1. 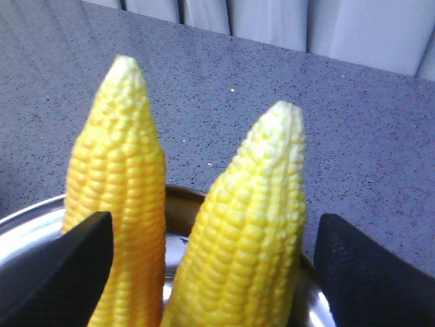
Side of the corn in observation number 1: left.
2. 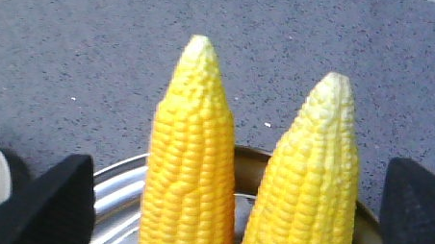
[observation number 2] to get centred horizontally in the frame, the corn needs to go left.
